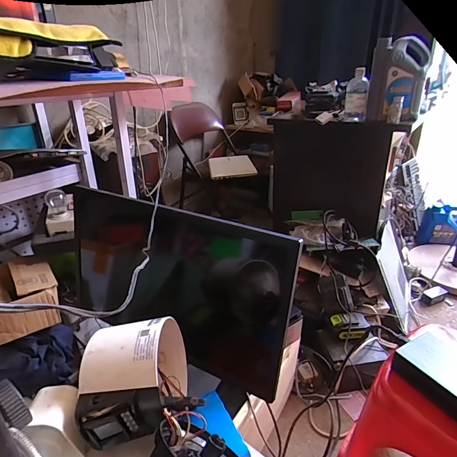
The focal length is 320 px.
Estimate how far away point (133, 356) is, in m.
0.399
